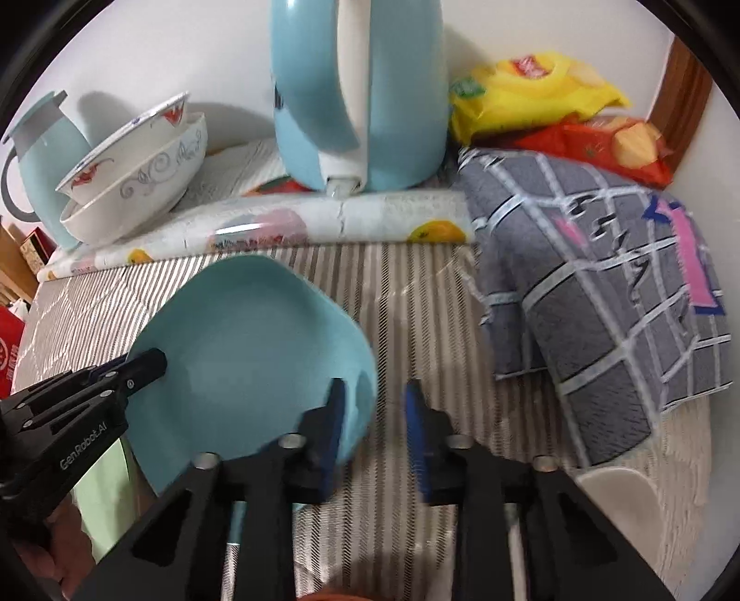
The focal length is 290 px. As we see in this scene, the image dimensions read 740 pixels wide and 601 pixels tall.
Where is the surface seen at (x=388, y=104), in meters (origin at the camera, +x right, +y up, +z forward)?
(0.008, 0.131, 0.142)

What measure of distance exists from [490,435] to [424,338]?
6.7 centimetres

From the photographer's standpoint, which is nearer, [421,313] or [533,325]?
[533,325]

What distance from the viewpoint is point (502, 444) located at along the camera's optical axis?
0.434 ft

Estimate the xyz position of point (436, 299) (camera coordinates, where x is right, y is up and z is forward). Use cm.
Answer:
(3.7, 0.9, 17.3)

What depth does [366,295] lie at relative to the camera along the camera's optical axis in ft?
0.578

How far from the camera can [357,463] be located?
0.131m

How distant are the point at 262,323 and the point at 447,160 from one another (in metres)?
0.203

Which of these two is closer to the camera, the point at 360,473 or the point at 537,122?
the point at 360,473

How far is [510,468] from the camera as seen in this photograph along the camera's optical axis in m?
0.069

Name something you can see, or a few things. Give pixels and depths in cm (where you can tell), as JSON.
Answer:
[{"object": "white plate", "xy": [620, 490]}, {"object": "grey checked cloth", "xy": [601, 278], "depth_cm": 11.4}]

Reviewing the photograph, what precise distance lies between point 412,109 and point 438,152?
5.2 cm

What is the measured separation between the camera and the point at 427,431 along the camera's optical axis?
8.5 cm

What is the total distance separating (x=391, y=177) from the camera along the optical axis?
0.188 m

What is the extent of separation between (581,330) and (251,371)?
0.168m

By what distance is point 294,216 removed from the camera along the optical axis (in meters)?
0.172

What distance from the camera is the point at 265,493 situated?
0.056 meters
